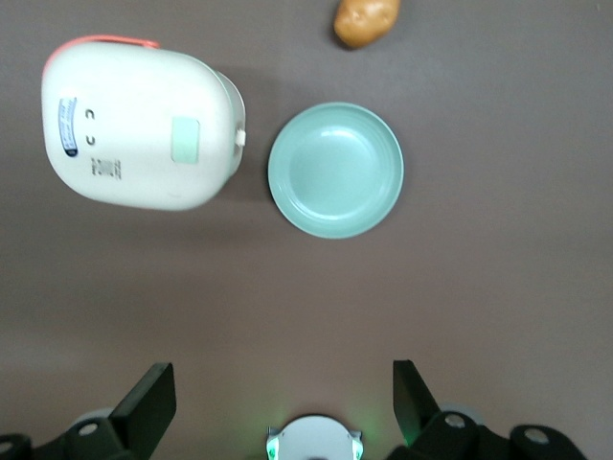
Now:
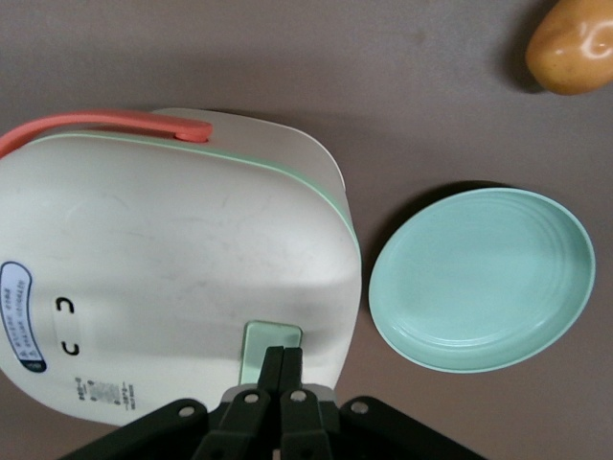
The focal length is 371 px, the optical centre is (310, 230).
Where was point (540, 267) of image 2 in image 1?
[375, 160]
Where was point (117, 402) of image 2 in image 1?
[111, 174]
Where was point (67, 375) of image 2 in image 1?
[87, 157]
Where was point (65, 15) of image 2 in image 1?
[80, 14]
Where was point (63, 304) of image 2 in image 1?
[89, 113]
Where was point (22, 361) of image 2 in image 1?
[65, 150]
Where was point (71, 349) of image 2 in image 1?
[90, 140]
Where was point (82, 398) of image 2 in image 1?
[94, 173]
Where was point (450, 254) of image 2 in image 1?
[318, 154]
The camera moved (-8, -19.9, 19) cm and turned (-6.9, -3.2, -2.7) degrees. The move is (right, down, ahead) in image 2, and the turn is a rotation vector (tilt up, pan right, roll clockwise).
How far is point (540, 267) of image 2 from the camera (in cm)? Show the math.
In image 1: (375, 160)
Lens distortion: small
Without the rotation = (375, 160) rotated by (6.9, 3.2, 2.7) degrees = (403, 115)
Disparity in y = 115 − 267 = -152 px
Pixels from centre = 115 − 230 = -115 px
Depth = (focal length × move down − pixels from centre × move ahead) ÷ disparity = (371 × (-19.9) − (-115) × 19) ÷ (-152) = (-7382.9 − (-2185)) ÷ (-152) = -5197.9 ÷ (-152) = 34.2 cm
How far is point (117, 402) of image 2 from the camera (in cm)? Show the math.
In image 1: (111, 174)
Lens distortion: small
Without the rotation = (111, 174) rotated by (6.9, 3.2, 2.7) degrees = (136, 121)
Disparity in y = 121 − 402 = -281 px
Pixels from centre = 121 − 230 = -109 px
Depth = (focal length × move down − pixels from centre × move ahead) ÷ disparity = (371 × (-19.9) − (-109) × 19) ÷ (-281) = (-7382.9 − (-2071)) ÷ (-281) = -5311.9 ÷ (-281) = 18.9 cm
